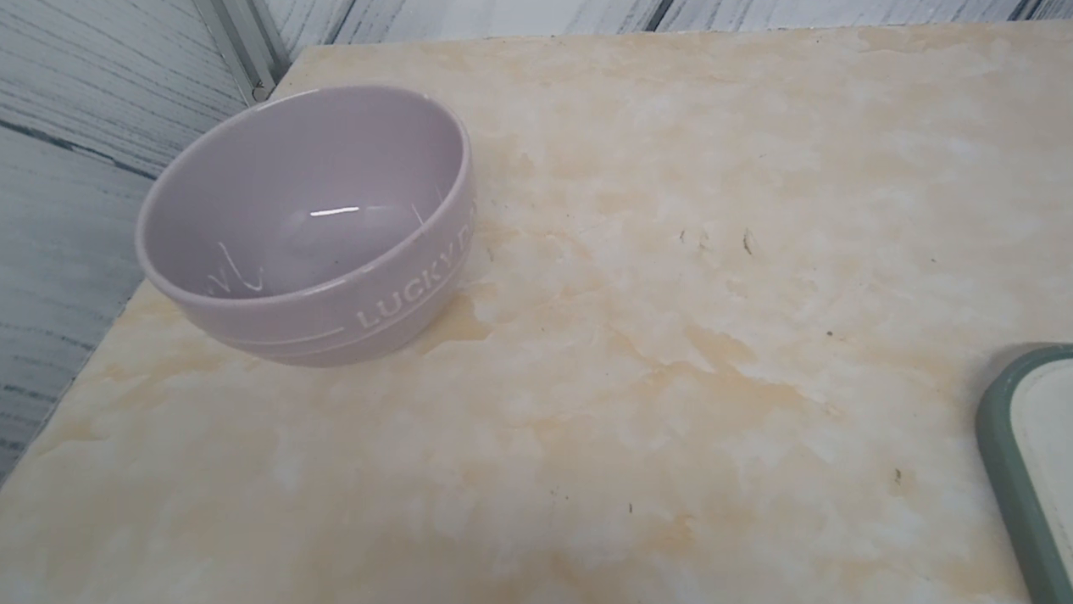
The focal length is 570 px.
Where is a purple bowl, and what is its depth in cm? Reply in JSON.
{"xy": [306, 220], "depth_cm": 24.5}
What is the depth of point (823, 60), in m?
0.330
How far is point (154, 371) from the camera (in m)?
0.227
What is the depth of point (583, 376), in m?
0.209
